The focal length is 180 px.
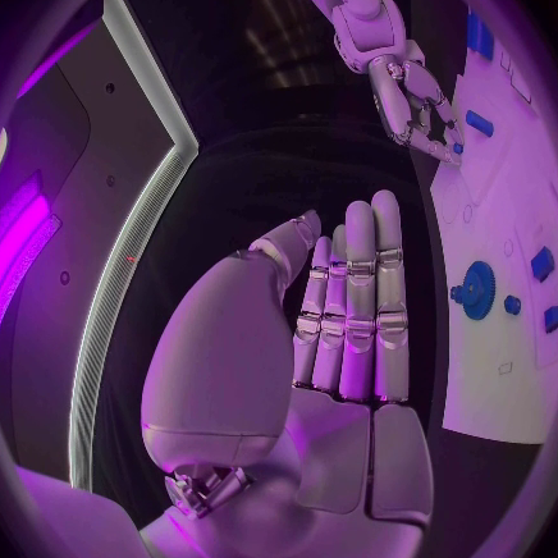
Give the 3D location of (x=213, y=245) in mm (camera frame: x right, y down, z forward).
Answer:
(-332, -139, 838)

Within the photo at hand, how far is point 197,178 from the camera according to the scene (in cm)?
119.8

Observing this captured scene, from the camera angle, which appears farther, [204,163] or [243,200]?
[204,163]

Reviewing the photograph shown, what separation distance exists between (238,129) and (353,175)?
108.4 centimetres

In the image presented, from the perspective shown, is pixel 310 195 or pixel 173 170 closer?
pixel 310 195

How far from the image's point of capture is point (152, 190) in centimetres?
121.3

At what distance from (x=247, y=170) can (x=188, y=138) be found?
1038 mm

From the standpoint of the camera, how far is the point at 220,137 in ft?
4.447

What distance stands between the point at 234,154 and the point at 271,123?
1.072ft

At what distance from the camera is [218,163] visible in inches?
45.48

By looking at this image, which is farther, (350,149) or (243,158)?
(243,158)

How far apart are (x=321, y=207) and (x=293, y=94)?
0.751 m

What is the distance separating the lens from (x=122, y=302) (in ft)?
3.296

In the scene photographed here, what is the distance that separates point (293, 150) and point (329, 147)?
0.200 metres

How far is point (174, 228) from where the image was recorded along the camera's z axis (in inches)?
42.03

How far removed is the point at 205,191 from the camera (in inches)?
42.05

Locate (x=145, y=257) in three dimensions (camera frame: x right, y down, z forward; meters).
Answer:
(-1.045, -0.140, 1.124)

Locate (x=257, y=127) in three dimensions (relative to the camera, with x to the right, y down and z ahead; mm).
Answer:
(-159, -931, 1143)

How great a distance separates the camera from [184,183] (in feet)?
4.194

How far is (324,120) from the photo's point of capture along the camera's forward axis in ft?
2.898

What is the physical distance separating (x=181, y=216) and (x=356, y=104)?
4.123 ft
